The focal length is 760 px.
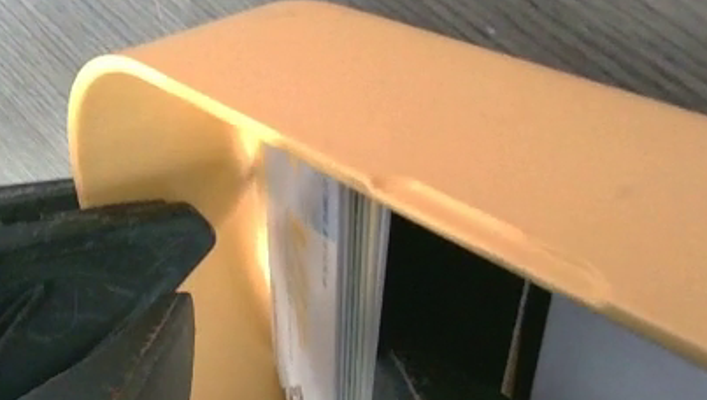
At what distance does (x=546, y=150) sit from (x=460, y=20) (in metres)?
0.05

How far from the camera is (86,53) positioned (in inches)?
7.96

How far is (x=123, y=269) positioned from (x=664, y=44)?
0.10 meters

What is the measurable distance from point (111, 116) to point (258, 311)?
0.06 m

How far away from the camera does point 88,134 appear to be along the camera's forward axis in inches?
5.25

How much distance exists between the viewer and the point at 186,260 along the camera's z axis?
0.16m

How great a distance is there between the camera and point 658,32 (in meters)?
0.11

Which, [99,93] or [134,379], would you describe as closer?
[134,379]

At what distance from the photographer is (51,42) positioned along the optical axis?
212 millimetres

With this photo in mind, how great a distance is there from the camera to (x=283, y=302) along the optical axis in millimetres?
156

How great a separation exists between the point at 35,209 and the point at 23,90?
0.350 feet

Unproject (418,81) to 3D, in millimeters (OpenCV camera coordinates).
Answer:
(8, -15, 99)

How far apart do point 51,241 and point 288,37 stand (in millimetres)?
61

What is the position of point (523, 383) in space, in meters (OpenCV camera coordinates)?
(0.027, 0.030, 0.126)

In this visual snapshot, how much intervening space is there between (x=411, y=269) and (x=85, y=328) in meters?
0.07

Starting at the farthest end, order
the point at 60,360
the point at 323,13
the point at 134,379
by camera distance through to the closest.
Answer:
the point at 60,360
the point at 323,13
the point at 134,379

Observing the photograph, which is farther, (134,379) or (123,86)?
(123,86)

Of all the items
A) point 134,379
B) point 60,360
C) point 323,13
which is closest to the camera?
point 134,379

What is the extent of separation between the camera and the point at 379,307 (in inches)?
4.74

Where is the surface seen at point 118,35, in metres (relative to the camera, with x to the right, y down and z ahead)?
(-0.060, -0.042, 0.190)

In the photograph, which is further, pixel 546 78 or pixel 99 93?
pixel 99 93

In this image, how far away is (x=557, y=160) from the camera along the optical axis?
0.08m

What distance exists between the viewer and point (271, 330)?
172 mm
